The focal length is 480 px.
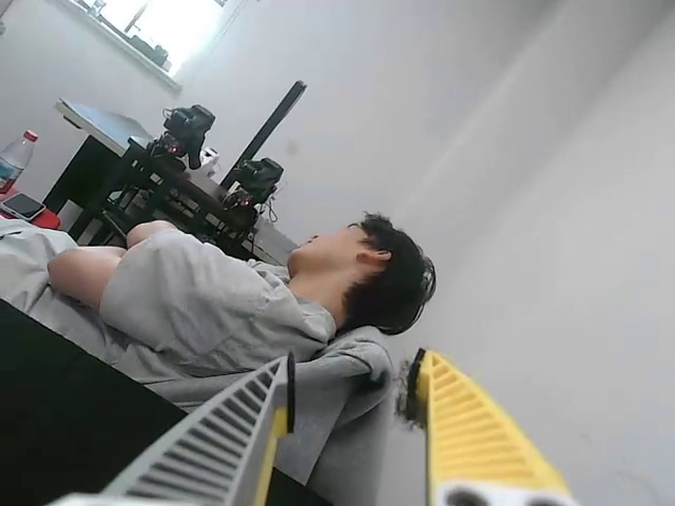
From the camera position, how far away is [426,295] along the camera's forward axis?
0.799 meters

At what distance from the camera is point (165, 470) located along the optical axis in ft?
0.260

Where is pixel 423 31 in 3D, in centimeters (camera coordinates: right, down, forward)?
(36.3, -82.3, 181.4)

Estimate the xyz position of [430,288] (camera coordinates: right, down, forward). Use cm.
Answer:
(17.5, 6.6, 80.6)

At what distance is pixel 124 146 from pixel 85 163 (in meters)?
0.222

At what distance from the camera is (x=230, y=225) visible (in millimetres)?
1138

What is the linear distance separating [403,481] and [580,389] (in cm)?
51.1

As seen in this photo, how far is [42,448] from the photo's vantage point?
36.0 cm

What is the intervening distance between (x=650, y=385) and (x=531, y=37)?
4.636ft

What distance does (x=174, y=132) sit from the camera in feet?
3.494

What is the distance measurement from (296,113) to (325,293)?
1.272 metres

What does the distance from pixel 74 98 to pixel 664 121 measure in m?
1.911

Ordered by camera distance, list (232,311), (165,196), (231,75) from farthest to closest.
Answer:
(231,75) > (165,196) > (232,311)

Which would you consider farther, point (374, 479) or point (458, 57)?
point (458, 57)

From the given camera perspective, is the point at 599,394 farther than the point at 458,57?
No

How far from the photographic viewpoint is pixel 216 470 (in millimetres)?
83

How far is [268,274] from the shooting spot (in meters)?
0.599

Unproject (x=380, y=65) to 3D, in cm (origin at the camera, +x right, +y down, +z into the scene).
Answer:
(20.3, -70.1, 183.7)

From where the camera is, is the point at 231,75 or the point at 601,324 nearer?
the point at 601,324

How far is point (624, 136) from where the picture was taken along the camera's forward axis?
1381 mm

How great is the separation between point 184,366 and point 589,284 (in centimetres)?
98.4

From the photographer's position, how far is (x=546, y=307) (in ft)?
3.974

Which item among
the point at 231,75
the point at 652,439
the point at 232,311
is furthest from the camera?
the point at 231,75
